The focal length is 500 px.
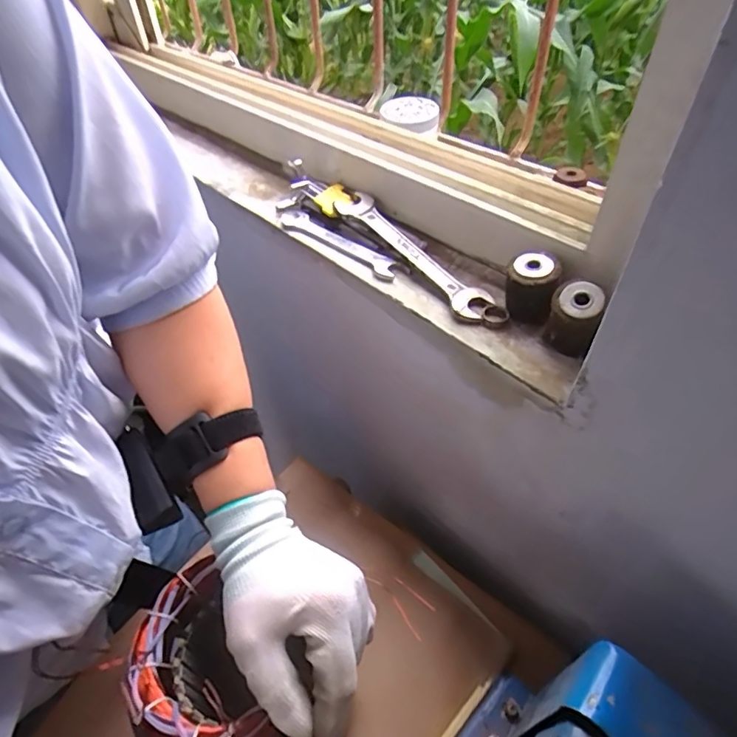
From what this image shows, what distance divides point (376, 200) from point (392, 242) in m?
0.068

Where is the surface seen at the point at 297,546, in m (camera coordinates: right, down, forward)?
(-0.048, 0.120, 0.335)

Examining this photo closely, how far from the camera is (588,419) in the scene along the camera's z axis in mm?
325

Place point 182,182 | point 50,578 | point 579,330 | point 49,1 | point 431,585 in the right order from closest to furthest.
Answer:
point 49,1 → point 50,578 → point 182,182 → point 579,330 → point 431,585

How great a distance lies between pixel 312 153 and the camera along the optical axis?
0.543 meters

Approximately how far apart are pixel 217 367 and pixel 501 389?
0.208 meters

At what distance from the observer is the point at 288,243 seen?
50.6 cm

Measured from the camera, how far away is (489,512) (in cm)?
48.6

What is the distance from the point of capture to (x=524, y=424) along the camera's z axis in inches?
14.84

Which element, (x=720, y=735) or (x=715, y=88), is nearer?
(x=715, y=88)

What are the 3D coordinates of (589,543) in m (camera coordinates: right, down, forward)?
(0.176, 0.139, 0.395)

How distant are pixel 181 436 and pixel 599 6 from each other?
1.594m

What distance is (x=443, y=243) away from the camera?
0.464 m

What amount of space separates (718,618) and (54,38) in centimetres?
51.1

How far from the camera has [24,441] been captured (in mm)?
231

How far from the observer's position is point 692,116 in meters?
0.210

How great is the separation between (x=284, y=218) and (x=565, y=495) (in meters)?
0.372

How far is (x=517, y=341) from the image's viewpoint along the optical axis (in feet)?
1.248

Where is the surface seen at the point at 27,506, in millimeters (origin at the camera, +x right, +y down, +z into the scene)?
(-160, 65, 233)

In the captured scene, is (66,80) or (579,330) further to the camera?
(579,330)

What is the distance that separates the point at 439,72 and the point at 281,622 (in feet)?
7.915

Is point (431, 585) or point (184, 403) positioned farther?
point (431, 585)

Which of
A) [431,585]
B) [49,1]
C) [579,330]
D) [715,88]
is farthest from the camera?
[431,585]
